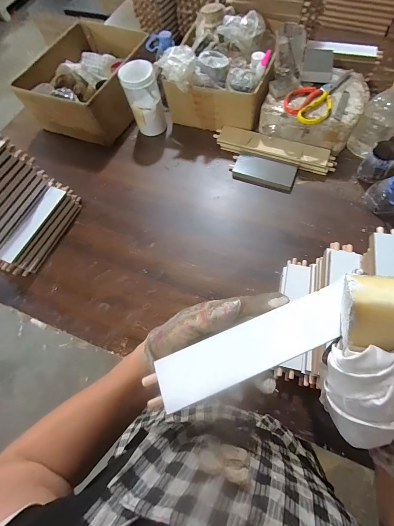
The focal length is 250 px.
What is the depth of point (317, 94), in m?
0.592
